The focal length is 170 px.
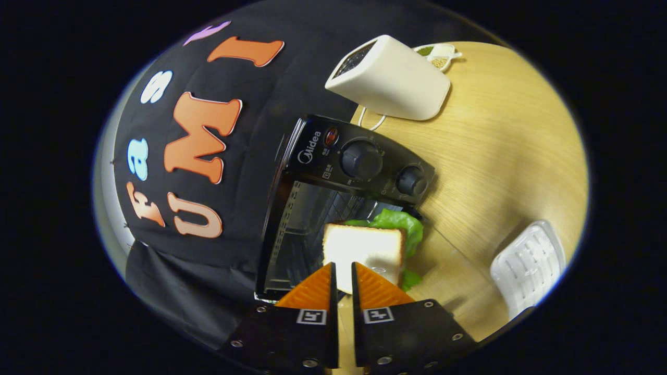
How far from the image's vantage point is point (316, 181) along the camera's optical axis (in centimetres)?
14.2

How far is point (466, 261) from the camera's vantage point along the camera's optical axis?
0.459 feet

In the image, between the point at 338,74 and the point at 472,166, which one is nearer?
the point at 472,166

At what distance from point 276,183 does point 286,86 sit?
48.7 cm

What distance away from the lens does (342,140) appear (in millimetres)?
130

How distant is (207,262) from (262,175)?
2.341ft

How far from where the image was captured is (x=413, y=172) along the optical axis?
162 mm

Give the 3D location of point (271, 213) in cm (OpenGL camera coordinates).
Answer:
(-6.3, -2.0, -15.1)

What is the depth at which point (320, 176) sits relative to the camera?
140 mm

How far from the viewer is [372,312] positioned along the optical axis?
64 mm

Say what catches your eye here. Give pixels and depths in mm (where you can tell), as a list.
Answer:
- toaster oven (343, 198)
- sandwich (364, 250)
- bench (510, 146)
- oven door (447, 260): 162 mm

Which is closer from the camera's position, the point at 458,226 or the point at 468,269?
the point at 468,269

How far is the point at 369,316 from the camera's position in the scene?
0.202 ft

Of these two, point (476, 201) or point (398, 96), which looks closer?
point (476, 201)

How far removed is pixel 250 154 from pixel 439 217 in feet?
1.874

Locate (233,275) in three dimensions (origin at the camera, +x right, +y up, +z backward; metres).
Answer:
(-0.573, -0.512, -0.703)

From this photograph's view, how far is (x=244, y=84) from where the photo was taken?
371 millimetres

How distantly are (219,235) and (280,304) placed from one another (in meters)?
0.800
